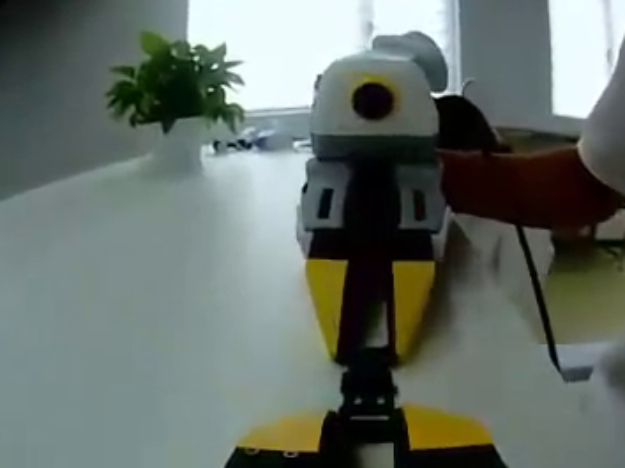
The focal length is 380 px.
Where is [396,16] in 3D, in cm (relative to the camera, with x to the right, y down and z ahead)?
(50.2, -139.3, 206.8)

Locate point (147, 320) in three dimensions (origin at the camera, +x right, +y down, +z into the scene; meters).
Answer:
(-0.096, 0.049, 0.199)

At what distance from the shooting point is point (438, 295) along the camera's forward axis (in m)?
0.22

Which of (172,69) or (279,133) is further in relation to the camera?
(279,133)

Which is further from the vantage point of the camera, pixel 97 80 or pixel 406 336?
pixel 97 80

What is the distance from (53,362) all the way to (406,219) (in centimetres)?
20.9

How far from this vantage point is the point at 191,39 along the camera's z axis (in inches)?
88.89

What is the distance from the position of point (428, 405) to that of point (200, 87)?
0.87 meters

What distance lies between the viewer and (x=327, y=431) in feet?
0.31

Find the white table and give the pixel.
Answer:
(37,359)

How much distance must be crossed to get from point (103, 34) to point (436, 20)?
2.39m

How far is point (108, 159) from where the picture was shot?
8.148 feet

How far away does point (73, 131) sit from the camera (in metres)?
2.45

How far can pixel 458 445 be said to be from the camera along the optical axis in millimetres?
77

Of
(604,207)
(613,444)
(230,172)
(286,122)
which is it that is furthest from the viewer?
(286,122)

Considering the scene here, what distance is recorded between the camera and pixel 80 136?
2.45 meters

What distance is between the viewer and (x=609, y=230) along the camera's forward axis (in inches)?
82.32

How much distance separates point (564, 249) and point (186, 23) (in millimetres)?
3093
